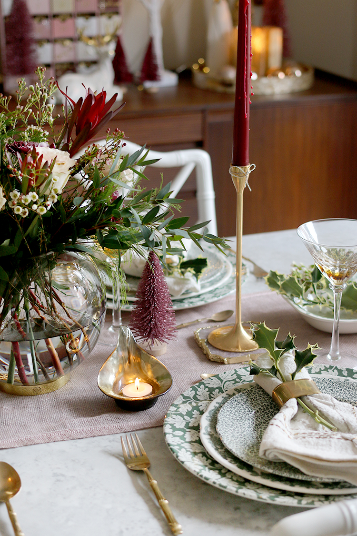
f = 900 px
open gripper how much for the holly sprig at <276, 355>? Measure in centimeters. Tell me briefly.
Probably around 7.8 centimetres.
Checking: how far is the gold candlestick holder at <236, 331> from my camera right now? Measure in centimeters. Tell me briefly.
The gold candlestick holder at <236, 331> sits about 116.8 centimetres away.
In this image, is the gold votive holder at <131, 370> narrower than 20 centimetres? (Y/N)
Y.
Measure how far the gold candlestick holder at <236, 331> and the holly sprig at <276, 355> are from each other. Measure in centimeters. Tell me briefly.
Close to 16.6 centimetres.
